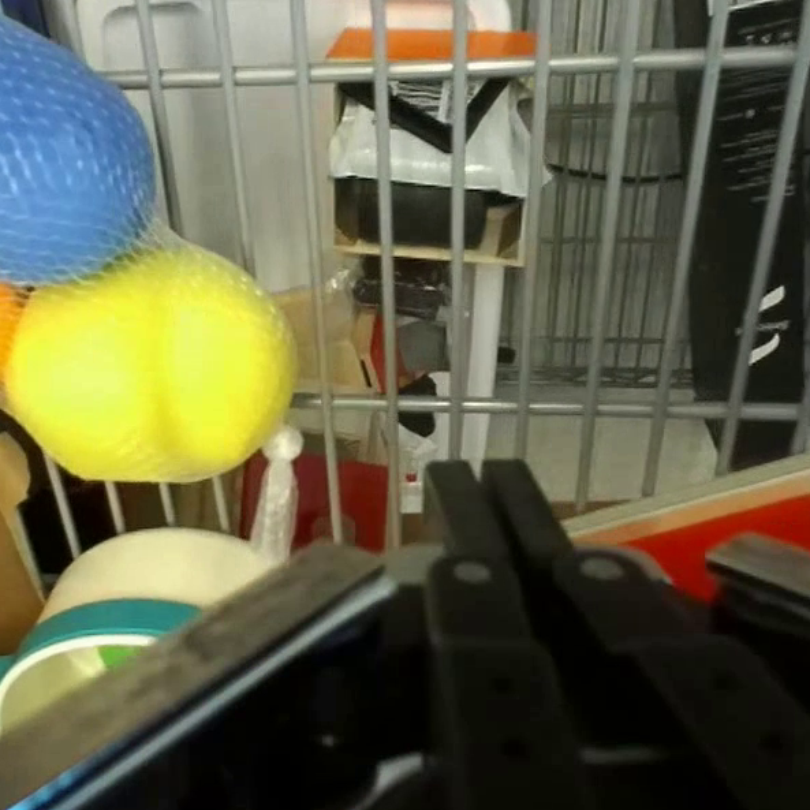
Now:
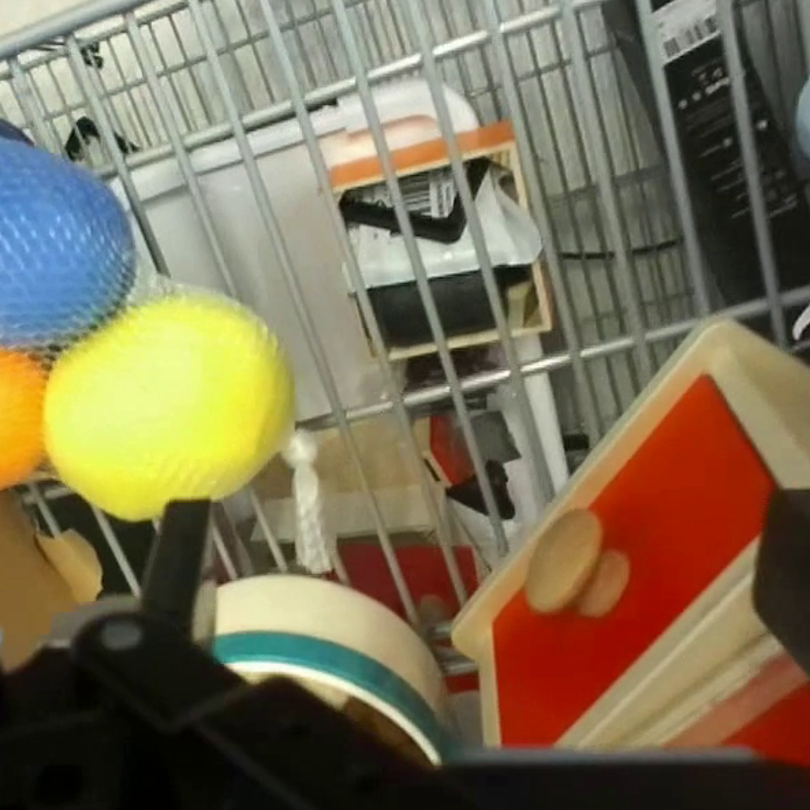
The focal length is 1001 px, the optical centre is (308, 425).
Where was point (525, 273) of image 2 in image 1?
[515, 203]
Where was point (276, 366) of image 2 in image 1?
[280, 368]
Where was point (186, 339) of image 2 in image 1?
[194, 324]
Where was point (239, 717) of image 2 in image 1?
on the gripper
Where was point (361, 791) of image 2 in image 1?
on the gripper
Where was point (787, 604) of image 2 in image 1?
on the gripper
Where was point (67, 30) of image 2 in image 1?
out of view
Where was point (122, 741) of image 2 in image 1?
on the gripper
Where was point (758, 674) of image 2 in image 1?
out of view
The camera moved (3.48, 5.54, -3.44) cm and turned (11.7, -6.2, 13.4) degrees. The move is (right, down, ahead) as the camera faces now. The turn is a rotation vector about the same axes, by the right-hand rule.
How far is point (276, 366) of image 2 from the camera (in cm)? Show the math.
Match in image 1: (280, 368)
Lens distortion: small
Without the rotation = (280, 368) rotated by (-11.7, 6.2, -13.4) degrees = (400, 567)
Shift in y = 567 - 366 = 201 px
Pixels from centre = 567 - 425 = 142 px
Depth = (focal length · move down - pixels from centre · move ahead) / shift = (1001 · 5.54 - 142 · (-3.44)) / 201 = (5545.54 - (-488.48)) / 201 = 6034.02 / 201 = 30.0 cm
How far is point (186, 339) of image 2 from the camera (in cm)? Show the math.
Match in image 1: (194, 324)
Lens distortion: small
Without the rotation = (194, 324) rotated by (-11.7, 6.2, -13.4) degrees = (306, 544)
Shift in y = 544 - 339 = 205 px
Pixels from centre = 544 - 425 = 119 px
Depth = (focal length · move down - pixels from centre · move ahead) / shift = (1001 · 5.54 - 119 · (-3.44)) / 205 = (5545.54 - (-409.36)) / 205 = 5954.9 / 205 = 29.0 cm
